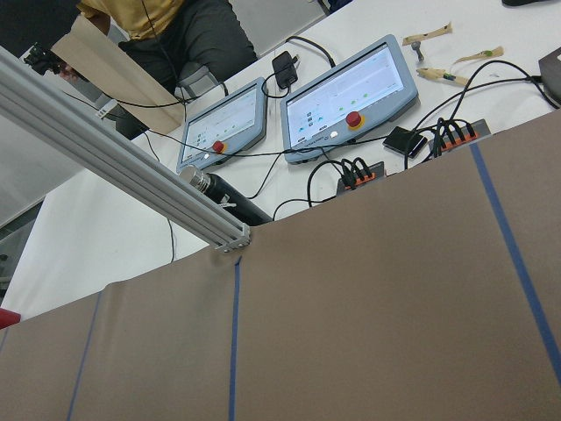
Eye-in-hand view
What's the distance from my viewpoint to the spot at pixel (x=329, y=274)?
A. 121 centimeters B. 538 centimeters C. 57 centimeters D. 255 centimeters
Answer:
C. 57 centimeters
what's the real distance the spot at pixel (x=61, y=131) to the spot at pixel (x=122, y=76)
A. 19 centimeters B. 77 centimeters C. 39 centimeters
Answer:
B. 77 centimeters
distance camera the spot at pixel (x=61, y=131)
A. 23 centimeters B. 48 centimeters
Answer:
B. 48 centimeters
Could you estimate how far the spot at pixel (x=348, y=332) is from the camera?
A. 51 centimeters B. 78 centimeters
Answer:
A. 51 centimeters
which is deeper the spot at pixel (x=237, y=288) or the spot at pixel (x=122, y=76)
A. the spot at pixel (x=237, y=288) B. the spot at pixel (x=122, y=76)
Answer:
B. the spot at pixel (x=122, y=76)
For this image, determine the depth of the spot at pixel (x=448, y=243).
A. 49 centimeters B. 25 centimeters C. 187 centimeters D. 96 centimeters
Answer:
A. 49 centimeters
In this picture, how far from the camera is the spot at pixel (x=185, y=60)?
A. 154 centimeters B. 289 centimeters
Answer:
A. 154 centimeters
